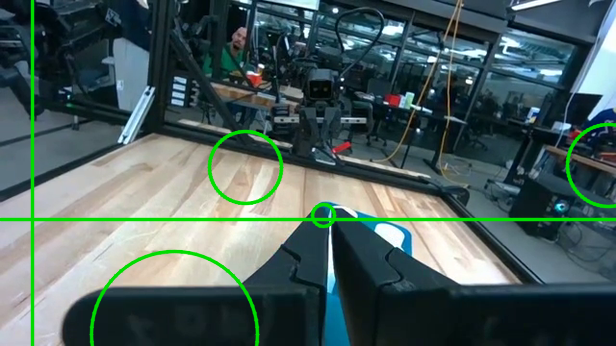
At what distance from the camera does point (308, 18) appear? 4.372 m
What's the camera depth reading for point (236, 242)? 0.415 m
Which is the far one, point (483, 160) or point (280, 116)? point (483, 160)
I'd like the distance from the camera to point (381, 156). 4.438 m
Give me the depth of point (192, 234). 0.409 m
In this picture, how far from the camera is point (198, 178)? 0.572 m
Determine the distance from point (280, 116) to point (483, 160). 5.218 m
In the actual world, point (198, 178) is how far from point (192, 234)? 0.184 m
